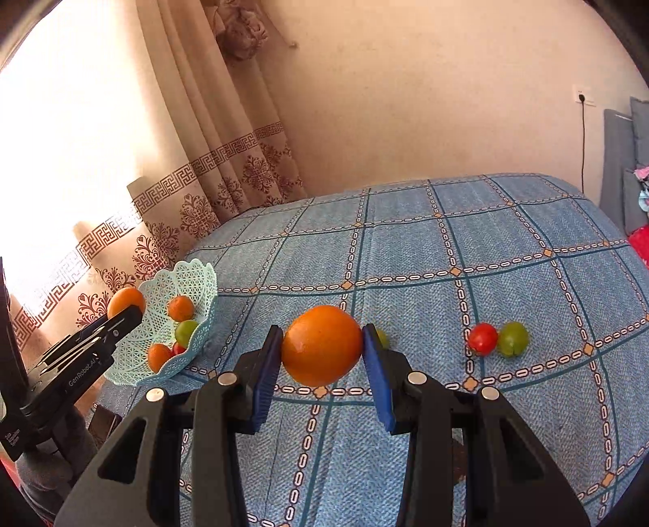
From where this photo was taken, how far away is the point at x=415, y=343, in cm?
Around 20.3 cm.
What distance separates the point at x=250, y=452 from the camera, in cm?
The point at x=250, y=452 sits about 16.1 cm away.
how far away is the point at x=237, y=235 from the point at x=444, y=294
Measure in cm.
Roughly 39.9 cm in a straight line.
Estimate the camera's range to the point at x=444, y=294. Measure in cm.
Somewhere near 23.0 cm.
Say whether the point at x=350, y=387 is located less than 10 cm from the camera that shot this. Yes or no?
no
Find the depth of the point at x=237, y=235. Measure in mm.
I'd say 483 mm.
